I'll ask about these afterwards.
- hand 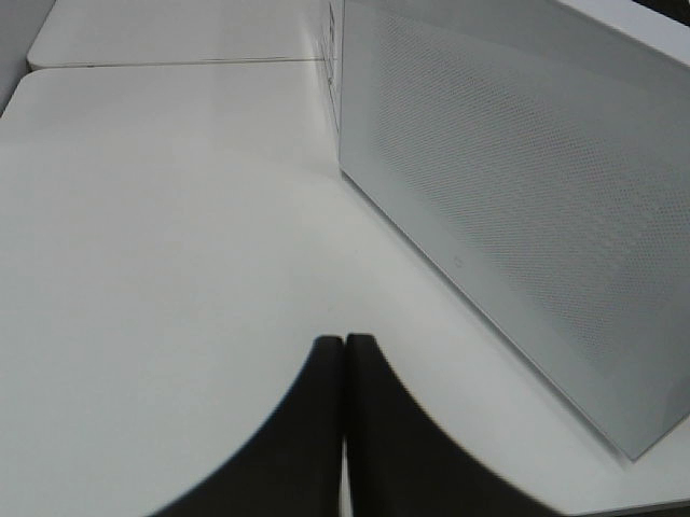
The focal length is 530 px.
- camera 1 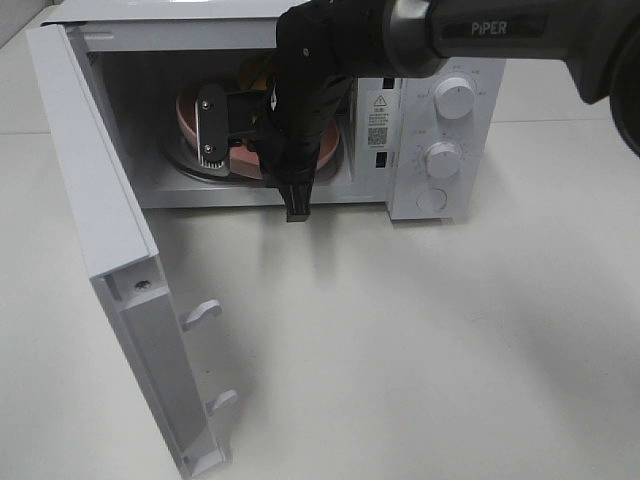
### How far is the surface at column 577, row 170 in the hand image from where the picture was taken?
Roughly 29.7 cm

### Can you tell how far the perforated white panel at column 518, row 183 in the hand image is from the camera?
Roughly 33.9 cm

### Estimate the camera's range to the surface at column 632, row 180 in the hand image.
Roughly 27.1 cm

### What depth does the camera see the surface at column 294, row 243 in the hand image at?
Roughly 47.5 cm

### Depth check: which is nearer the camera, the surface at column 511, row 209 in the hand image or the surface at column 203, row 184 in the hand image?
The surface at column 511, row 209 in the hand image

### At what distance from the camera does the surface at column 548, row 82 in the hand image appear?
Roughly 29.2 cm

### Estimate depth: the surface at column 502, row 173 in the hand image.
Roughly 34.7 cm

